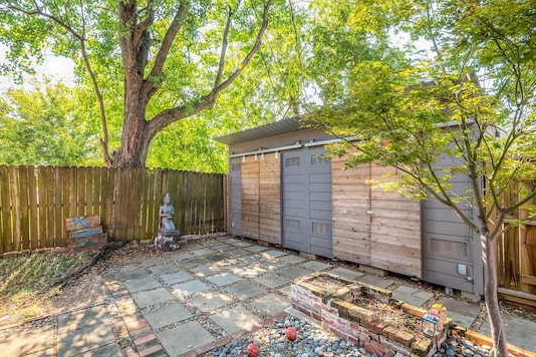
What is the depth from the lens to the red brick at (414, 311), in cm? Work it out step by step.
Edges: (401, 305), (423, 314)
Actual size across the line of sight ≈ 21.0 cm
Apparent size = √((423 − 401)² + (314 − 305)²) = 24 px
Focal length ≈ 250 px
Distance = focal length × actual size ÷ apparent size = 250 × 21.0 ÷ 24 = 218.8 cm
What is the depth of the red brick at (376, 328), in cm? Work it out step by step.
Edges: (368, 324), (387, 326)
Actual size across the line of sight ≈ 15.2 cm
Apparent size = √((387 − 368)² + (326 − 324)²) = 19 px
Distance = focal length × actual size ÷ apparent size = 250 × 15.2 ÷ 19 = 200.0 cm
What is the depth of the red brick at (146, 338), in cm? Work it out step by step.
Edges: (134, 343), (155, 335)
Actual size across the line of sight ≈ 21.1 cm
Apparent size = √((155 − 134)² + (343 − 335)²) = 22 px
Distance = focal length × actual size ÷ apparent size = 250 × 21.1 ÷ 22 = 239.8 cm
